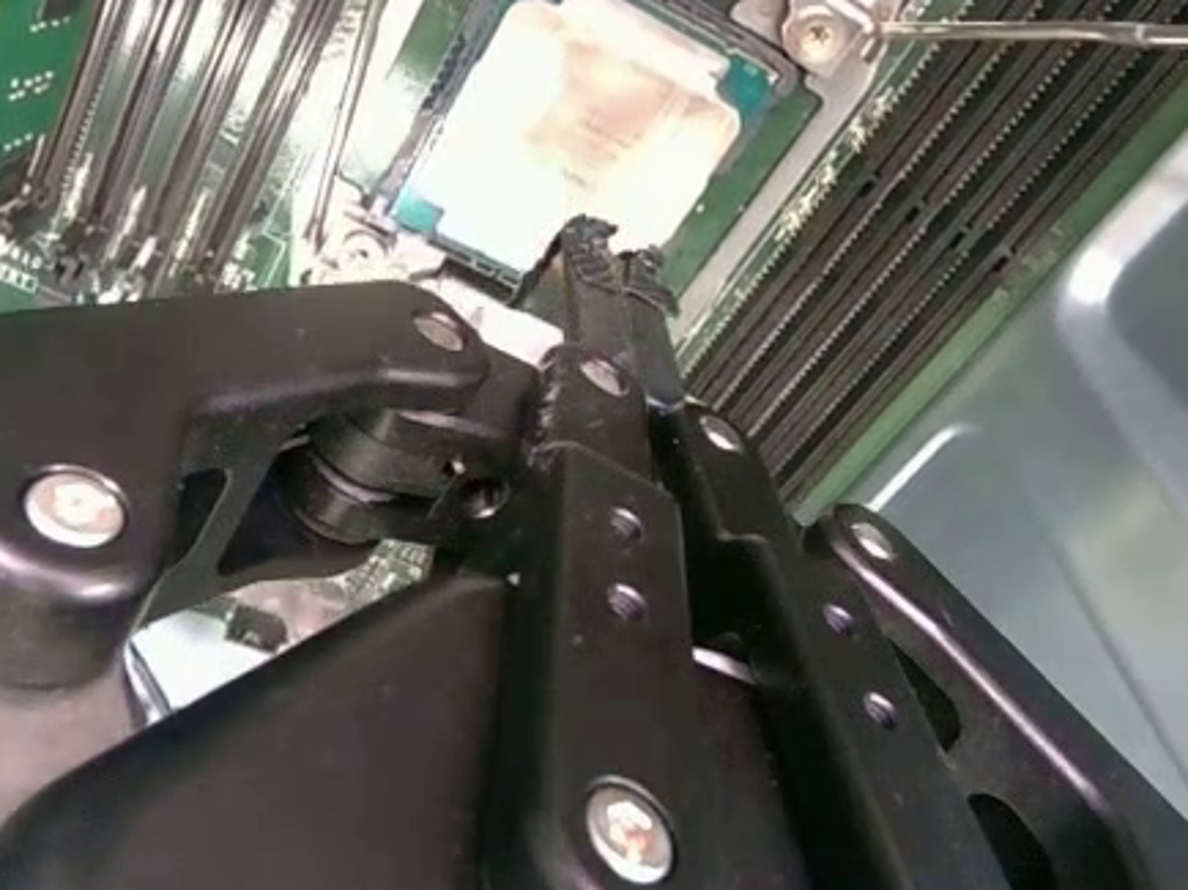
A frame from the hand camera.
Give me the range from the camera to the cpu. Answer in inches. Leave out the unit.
6.9
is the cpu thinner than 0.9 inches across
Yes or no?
No.
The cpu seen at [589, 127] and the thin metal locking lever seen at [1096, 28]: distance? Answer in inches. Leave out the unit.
3.2
